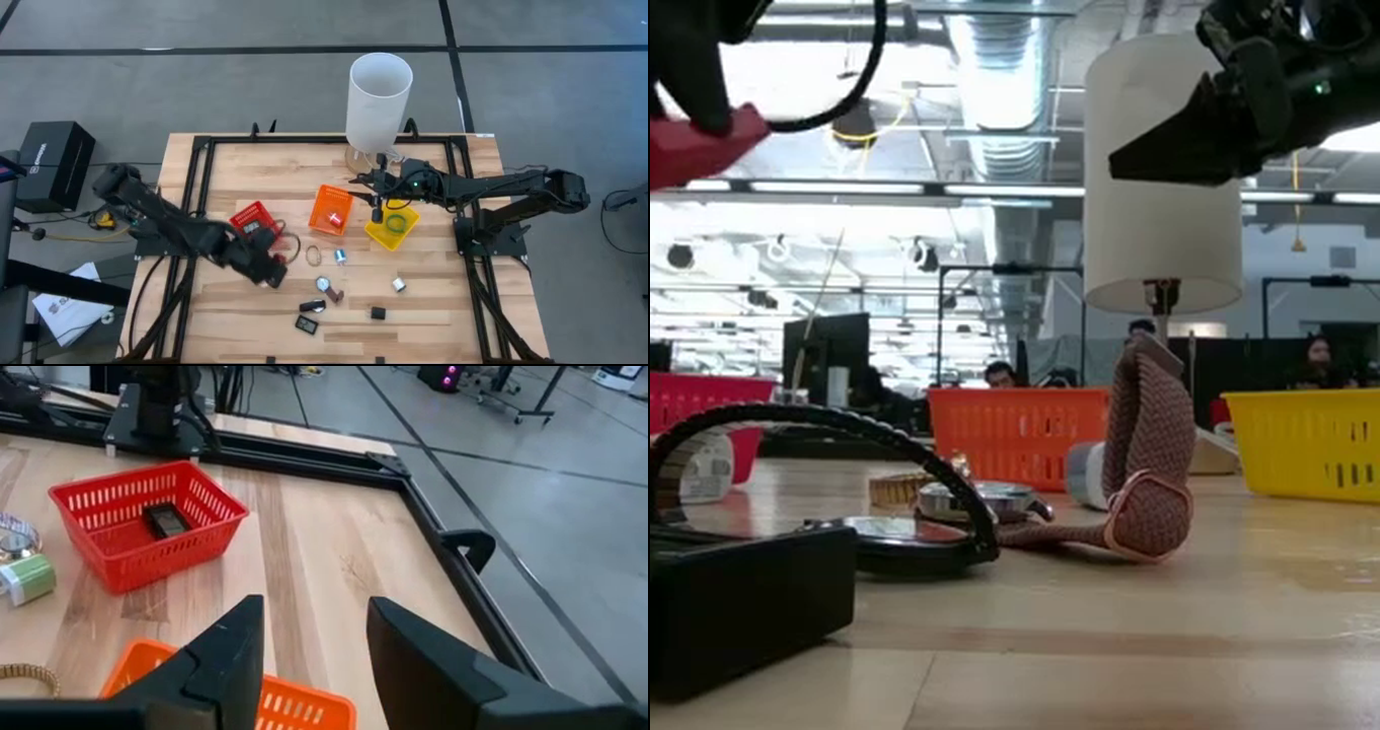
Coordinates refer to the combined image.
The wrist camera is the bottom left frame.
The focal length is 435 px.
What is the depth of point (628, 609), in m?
2.241
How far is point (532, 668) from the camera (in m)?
0.402
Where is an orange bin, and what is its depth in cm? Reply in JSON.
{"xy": [276, 718], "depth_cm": 29.4}
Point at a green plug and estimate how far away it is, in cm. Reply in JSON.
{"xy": [22, 578], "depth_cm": 34.3}
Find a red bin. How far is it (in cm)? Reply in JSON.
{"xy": [150, 518], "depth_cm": 46.5}
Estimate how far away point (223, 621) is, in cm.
8.9
